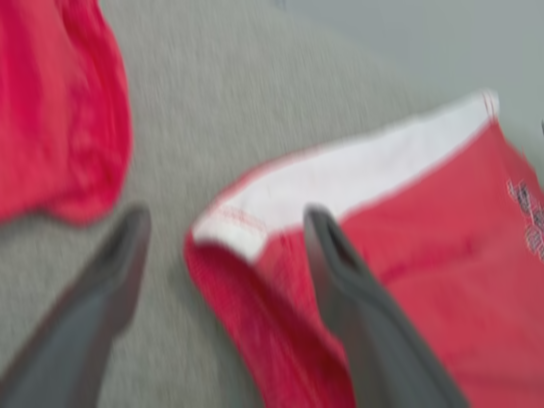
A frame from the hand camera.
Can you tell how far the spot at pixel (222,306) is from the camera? 137 mm.
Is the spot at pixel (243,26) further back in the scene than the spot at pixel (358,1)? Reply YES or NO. NO.
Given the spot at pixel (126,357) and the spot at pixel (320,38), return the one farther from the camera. The spot at pixel (320,38).
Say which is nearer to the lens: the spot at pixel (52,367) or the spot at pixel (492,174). The spot at pixel (52,367).
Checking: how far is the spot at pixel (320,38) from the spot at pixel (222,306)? 263 mm.
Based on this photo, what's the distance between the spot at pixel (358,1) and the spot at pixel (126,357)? 694 mm.
